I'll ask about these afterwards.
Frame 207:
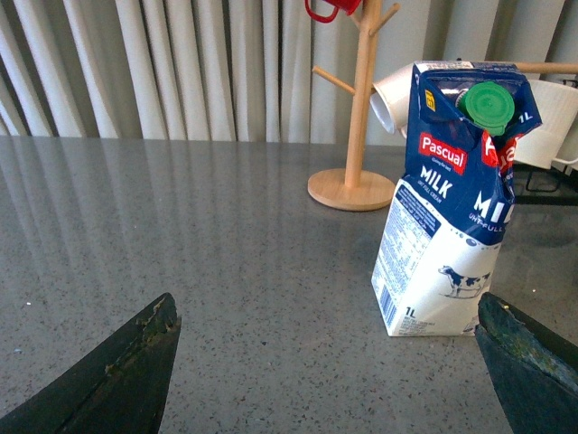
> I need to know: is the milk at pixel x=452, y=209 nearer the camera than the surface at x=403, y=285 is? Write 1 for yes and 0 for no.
1
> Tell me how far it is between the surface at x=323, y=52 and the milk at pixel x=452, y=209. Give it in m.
The distance is about 0.49 metres.
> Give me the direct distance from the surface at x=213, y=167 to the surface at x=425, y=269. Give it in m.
That's roughly 0.44 metres.
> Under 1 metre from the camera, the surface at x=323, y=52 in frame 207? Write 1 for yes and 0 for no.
1
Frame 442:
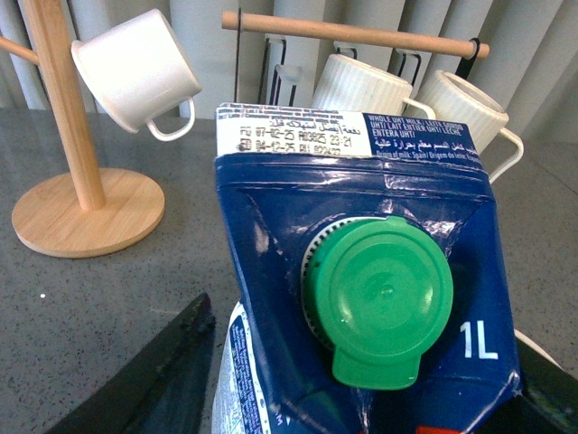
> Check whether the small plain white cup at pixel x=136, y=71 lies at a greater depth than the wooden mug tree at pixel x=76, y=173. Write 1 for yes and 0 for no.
0
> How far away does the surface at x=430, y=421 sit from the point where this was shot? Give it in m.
Roughly 0.07 metres.
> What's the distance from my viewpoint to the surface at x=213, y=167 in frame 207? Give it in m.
I'd say 0.61 metres.
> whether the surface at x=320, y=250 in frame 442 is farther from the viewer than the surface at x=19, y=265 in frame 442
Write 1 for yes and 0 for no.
0
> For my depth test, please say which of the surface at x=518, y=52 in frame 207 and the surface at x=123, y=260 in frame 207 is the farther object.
The farther one is the surface at x=518, y=52 in frame 207.
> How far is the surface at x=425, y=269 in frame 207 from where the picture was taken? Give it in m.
0.25 metres or so.
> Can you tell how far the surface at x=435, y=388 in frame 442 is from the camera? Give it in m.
Looks like 0.07 metres.
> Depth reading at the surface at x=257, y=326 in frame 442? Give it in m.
Approximately 0.07 metres.
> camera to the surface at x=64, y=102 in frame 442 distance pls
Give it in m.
It's 0.26 metres away.
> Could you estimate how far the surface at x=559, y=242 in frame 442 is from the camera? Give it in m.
Estimated at 0.41 metres.
